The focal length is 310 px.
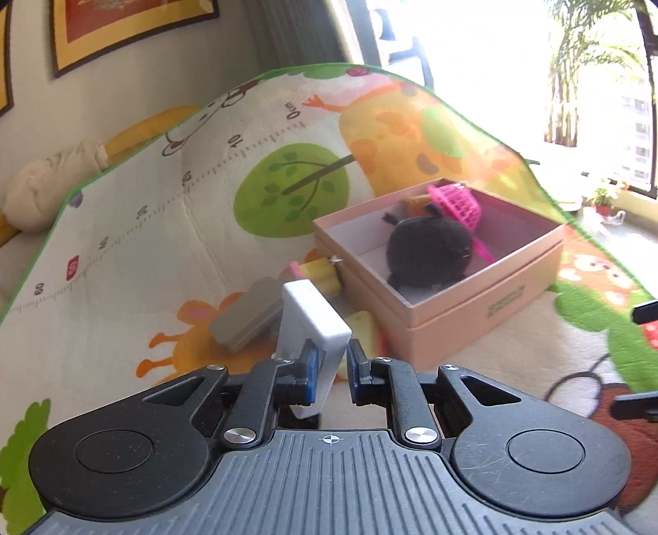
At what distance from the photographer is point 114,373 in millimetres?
286

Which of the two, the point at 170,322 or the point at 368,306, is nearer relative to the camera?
the point at 368,306

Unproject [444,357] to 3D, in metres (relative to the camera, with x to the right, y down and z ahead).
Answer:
(0.092, 0.069, 0.227)

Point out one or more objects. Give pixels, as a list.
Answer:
- smooth white rectangular plastic block [314, 324]

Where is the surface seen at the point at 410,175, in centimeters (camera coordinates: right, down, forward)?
(12.0, -14.2, 42.9)

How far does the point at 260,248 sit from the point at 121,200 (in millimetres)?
363

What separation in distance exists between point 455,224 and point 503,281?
0.08 metres

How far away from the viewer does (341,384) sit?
0.758 feet

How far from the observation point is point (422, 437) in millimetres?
58

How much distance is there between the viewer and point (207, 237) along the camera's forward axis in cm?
40.2

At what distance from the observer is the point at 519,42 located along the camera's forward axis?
141.0 cm

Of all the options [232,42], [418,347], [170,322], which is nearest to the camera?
[418,347]

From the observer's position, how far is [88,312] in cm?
38.4

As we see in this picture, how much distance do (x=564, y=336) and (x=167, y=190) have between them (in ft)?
1.88

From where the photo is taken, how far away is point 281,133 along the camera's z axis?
17.23 inches

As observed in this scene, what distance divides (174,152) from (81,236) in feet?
0.90

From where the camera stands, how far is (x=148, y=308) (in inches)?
15.15

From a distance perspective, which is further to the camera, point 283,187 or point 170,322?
point 283,187
